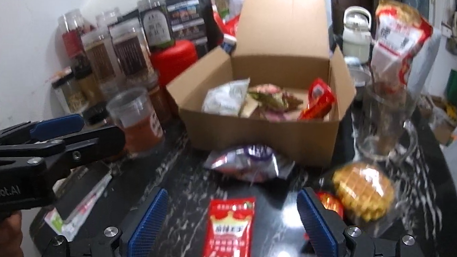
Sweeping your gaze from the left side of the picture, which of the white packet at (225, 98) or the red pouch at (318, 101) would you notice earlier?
The white packet.
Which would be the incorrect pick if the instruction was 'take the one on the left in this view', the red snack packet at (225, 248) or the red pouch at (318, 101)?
The red pouch.
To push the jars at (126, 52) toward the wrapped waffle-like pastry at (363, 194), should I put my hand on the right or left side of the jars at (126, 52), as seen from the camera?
Left.
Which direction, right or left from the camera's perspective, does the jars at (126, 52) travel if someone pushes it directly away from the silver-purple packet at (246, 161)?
Left.
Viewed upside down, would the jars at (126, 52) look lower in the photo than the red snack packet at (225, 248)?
Yes.
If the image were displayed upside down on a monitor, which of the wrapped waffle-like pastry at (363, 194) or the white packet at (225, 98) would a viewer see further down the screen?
The white packet.
